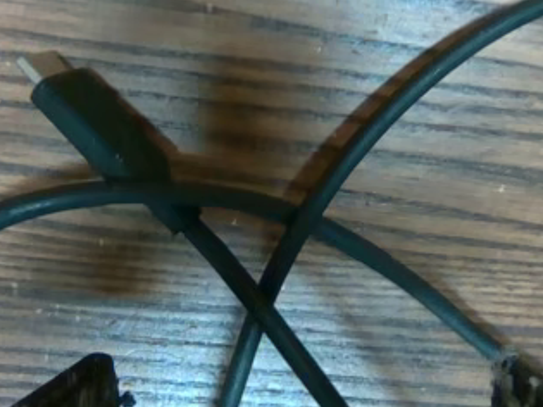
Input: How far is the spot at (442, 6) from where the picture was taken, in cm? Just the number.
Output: 10.4
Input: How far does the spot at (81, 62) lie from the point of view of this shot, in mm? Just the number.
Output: 107
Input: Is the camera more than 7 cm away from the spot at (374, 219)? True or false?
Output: True.
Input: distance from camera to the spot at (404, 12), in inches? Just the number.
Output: 4.1
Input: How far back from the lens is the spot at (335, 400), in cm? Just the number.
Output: 12.1
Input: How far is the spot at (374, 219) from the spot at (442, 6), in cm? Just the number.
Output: 4.4
